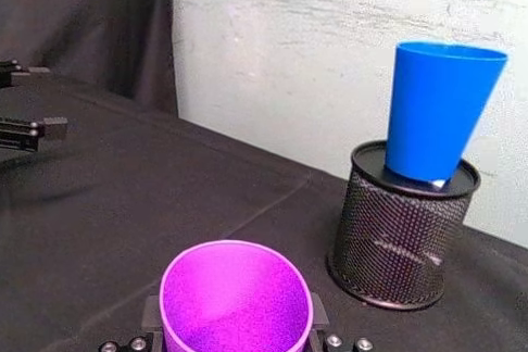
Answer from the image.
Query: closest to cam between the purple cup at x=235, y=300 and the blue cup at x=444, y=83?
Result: Looks like the purple cup.
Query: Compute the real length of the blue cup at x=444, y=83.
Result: I'd put the blue cup at x=444, y=83 at 9.2 centimeters.
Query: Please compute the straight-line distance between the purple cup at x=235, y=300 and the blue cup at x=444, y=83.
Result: 18.0 centimeters
